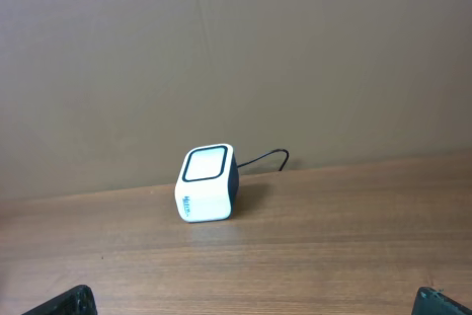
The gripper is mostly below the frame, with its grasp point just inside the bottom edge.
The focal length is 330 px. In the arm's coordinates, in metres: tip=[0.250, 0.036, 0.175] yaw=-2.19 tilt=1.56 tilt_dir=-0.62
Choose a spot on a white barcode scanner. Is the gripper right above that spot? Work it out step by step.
White barcode scanner: at (209, 177)
Spot straight below the gripper: below the picture
Gap right in the picture ≈ -0.103 m
Gap up in the picture ≈ 0.406 m
Picture right, in the arm's axes = (cos(yaw), sin(yaw)) = (cos(-2.19), sin(-2.19)) = (-0.580, -0.814)
Picture up, in the arm's axes = (-sin(yaw), cos(yaw)) = (0.814, -0.580)
Move = gap right × picture right + gap up × picture up = -0.103 × (-0.580, -0.814) + 0.406 × (0.814, -0.580) = (0.390, -0.152) m
Goal = tip + move = (0.250, 0.036) + (0.390, -0.152) = (0.640, -0.116) m
Length of the move = √(0.390² + (-0.152)²) = 0.419 m
Lined up (within 0.02 m)? 0.419 ≥ 0.02, so no
